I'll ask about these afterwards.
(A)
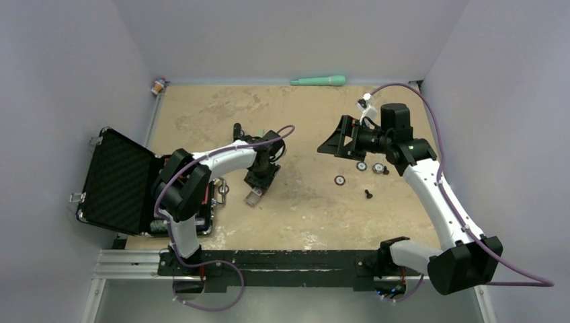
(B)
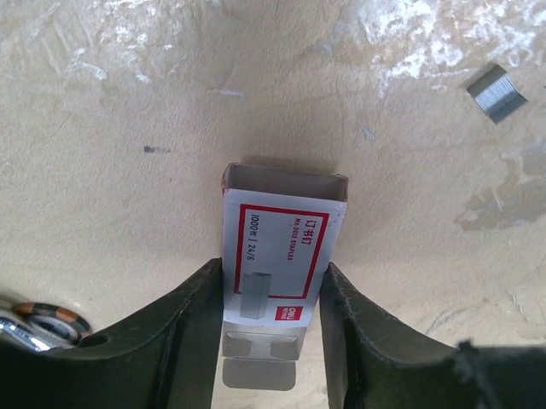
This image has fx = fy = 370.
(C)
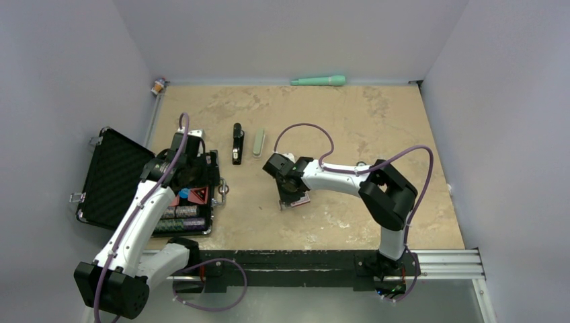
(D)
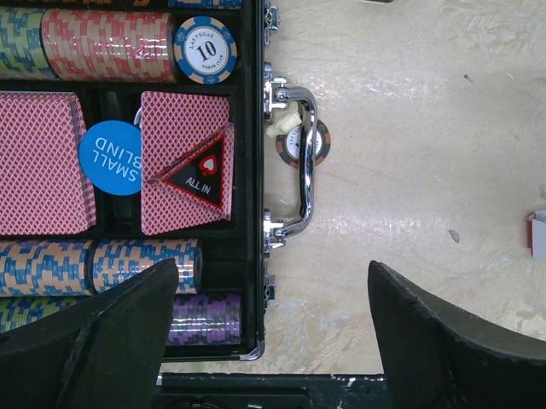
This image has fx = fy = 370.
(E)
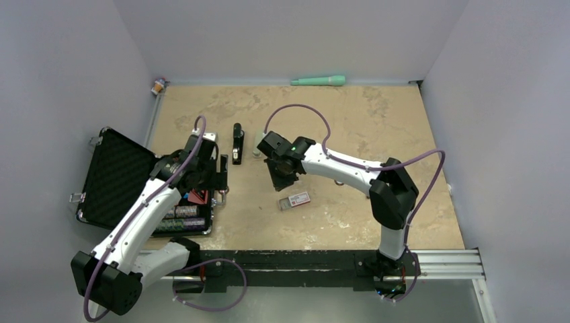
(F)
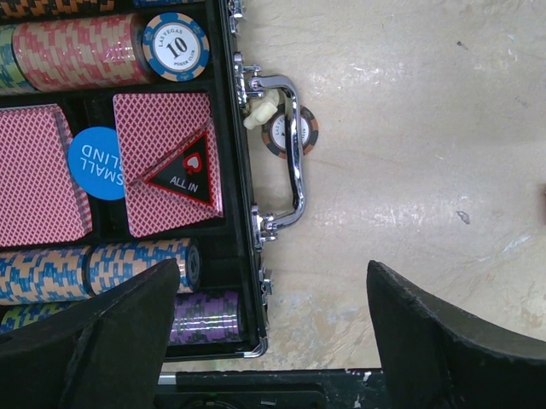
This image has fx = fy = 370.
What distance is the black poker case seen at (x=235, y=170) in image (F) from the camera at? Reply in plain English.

About 23.2 centimetres from the camera.

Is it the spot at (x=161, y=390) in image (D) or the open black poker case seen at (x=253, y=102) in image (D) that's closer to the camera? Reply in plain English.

Should be the open black poker case seen at (x=253, y=102) in image (D).

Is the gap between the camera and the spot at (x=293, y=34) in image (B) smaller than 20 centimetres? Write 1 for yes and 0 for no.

1

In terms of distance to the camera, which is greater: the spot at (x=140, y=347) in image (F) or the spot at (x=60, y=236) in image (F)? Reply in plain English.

That would be the spot at (x=60, y=236) in image (F).

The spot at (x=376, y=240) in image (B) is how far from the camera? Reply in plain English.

Roughly 14.5 centimetres from the viewpoint.

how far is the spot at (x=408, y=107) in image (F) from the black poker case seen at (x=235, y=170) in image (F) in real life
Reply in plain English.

About 13.1 centimetres apart.

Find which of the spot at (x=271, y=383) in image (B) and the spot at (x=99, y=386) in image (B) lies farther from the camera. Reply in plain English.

That's the spot at (x=271, y=383) in image (B).

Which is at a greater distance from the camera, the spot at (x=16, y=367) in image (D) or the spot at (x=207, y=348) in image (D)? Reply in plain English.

The spot at (x=207, y=348) in image (D) is deeper.

